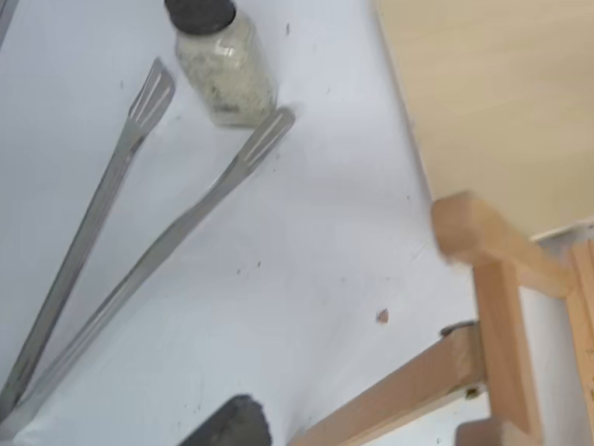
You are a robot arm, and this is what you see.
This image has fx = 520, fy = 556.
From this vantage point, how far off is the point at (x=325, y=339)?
0.428 m
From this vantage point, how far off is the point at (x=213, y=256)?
0.474 m
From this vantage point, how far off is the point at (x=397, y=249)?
0.449 m
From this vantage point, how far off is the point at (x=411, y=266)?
0.441 m
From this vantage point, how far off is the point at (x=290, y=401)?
0.414 m
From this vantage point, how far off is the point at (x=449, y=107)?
0.466 m
